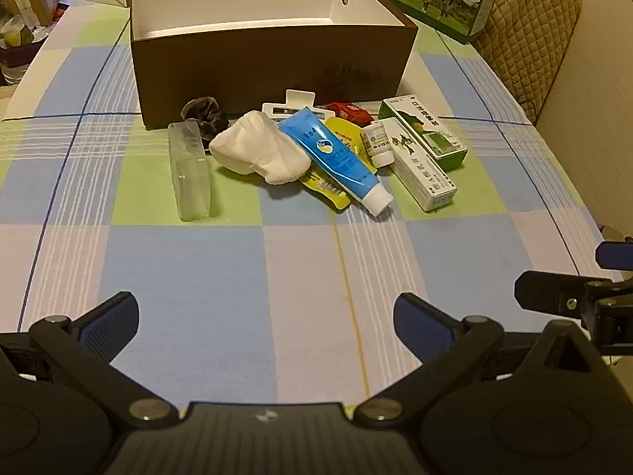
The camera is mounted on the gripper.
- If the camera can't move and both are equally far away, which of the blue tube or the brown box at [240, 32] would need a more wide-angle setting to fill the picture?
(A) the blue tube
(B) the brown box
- B
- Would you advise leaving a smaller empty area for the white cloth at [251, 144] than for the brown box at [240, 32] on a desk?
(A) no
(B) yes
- B
